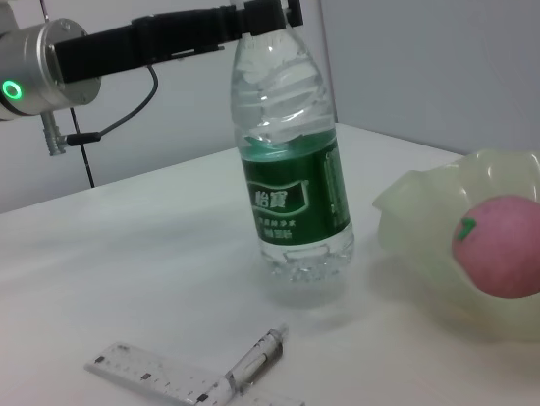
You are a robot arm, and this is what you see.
What would you say the width of the bottle is?
a. 5.8 centimeters
b. 2.2 centimeters
c. 3.6 centimeters
a
how long is the bottle
a. 15.3 centimeters
b. 9.8 centimeters
a
